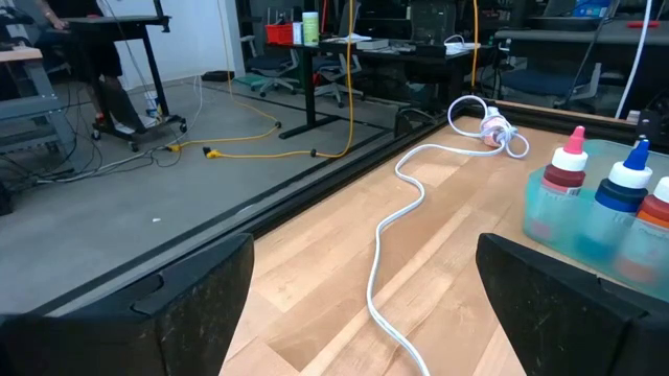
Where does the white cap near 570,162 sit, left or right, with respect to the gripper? right
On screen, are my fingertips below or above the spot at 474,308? above
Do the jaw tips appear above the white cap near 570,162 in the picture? no
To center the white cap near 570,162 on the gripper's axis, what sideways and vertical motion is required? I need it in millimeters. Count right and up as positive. 209, -26
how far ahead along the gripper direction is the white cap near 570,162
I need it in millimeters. 212
